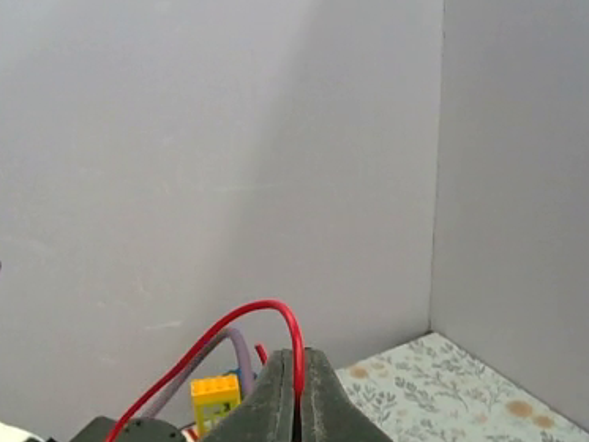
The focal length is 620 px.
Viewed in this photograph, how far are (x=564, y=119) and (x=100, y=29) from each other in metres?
0.576

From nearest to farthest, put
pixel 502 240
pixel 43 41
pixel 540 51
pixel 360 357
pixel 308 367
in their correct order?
pixel 308 367 < pixel 43 41 < pixel 540 51 < pixel 502 240 < pixel 360 357

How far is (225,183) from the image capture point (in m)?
0.881

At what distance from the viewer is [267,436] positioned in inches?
3.44

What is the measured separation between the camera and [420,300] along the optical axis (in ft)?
3.650

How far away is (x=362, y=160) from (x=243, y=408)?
877 millimetres

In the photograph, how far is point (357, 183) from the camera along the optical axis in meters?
0.972

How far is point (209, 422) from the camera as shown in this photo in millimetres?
828

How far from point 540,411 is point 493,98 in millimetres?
465

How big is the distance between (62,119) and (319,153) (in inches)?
14.08

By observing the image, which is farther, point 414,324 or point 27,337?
point 414,324

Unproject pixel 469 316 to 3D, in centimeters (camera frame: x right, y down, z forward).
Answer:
(29.7, 16.2, 103.5)

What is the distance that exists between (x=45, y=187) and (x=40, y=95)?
109 mm

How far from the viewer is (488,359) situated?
3.321ft

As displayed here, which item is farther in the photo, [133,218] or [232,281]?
[232,281]

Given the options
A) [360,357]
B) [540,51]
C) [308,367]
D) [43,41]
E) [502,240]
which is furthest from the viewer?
[360,357]

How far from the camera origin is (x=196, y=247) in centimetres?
89.3

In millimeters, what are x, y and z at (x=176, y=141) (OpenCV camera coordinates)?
(-155, -103, 832)

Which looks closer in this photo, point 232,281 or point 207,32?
point 207,32

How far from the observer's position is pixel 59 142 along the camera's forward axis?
76.6cm

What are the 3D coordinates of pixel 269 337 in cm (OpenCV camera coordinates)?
(-4.1, 19.1, 100.5)

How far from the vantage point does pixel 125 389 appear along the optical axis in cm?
90.6

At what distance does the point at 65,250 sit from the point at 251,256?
267mm
